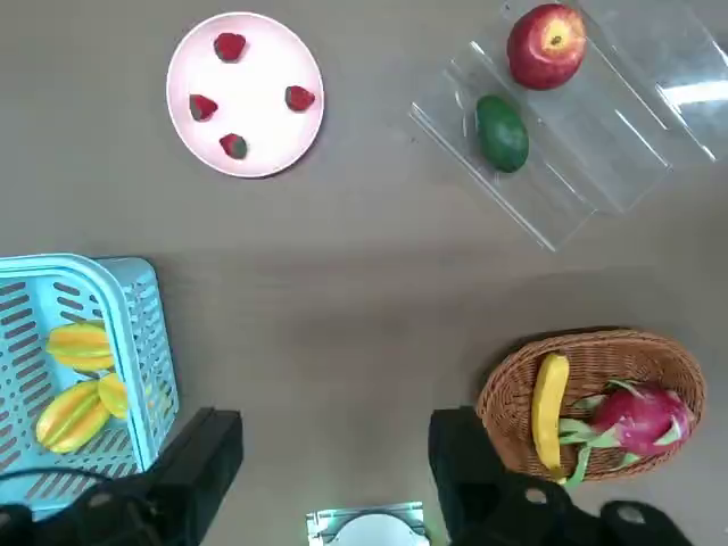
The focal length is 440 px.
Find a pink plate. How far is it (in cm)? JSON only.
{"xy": [245, 93], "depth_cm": 57.0}
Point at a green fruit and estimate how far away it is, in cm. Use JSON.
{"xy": [501, 132], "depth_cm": 52.5}
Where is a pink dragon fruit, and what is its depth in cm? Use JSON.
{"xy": [639, 415], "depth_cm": 61.7}
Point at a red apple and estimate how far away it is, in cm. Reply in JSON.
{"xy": [547, 44], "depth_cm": 43.4}
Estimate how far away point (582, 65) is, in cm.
59.1
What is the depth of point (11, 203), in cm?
59.3
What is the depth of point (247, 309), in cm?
64.7
